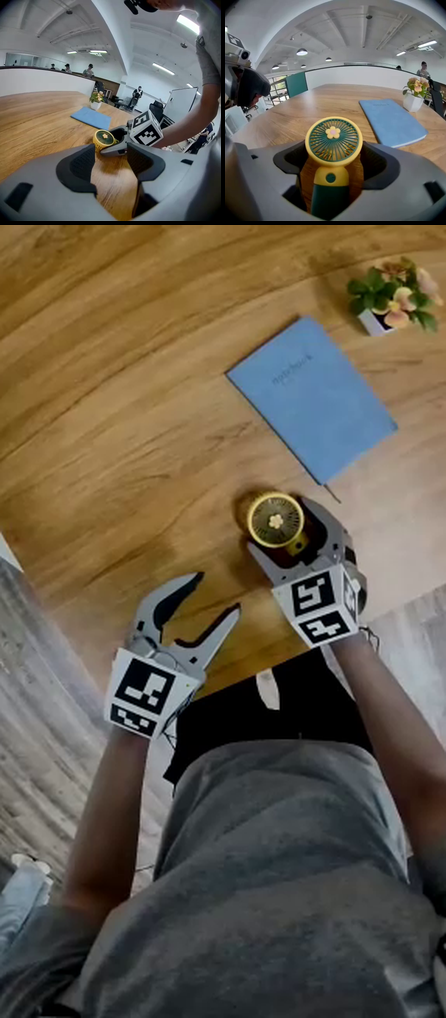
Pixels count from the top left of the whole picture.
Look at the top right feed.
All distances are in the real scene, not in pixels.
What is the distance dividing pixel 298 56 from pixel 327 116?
7117 mm

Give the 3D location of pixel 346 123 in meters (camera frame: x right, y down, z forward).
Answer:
(0.019, 0.022, 0.110)

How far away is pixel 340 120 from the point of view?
115 mm

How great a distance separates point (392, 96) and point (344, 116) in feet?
1.334

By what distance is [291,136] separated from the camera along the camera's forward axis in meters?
0.129

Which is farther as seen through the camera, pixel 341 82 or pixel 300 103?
pixel 341 82

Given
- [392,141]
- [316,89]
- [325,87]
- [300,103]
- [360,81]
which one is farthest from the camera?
[360,81]

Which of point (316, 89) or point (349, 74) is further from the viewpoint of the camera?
point (349, 74)

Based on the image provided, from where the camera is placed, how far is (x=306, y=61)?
16.962 feet

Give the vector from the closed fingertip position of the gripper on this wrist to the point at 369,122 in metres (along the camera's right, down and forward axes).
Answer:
(0.094, -0.019, 0.052)

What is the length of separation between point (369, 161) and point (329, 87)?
611 millimetres

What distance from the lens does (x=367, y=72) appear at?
25.25 inches

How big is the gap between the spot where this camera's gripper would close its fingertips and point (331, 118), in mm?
39

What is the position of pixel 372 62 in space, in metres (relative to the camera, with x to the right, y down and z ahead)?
(2.980, -3.843, 4.155)

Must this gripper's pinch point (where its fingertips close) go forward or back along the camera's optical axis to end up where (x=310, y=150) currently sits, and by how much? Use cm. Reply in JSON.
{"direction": "back", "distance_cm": 2.3}

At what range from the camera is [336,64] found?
493.3 cm

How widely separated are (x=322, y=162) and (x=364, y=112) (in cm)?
17.7

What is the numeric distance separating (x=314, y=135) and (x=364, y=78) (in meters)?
0.806

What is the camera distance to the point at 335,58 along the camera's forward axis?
4685 mm

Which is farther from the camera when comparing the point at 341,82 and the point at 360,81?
the point at 341,82

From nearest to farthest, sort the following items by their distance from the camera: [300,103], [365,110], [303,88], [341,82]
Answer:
[365,110] → [300,103] → [341,82] → [303,88]

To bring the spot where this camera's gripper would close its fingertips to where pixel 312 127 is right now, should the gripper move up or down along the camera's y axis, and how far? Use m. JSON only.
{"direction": "up", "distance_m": 0.022}

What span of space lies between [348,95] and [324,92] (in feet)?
0.623

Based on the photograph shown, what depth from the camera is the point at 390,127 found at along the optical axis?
0.123 metres

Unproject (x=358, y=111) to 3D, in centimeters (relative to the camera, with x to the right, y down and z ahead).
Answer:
(7.9, 0.2, 21.2)

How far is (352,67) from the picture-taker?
2.194 feet

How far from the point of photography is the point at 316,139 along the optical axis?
0.098 meters
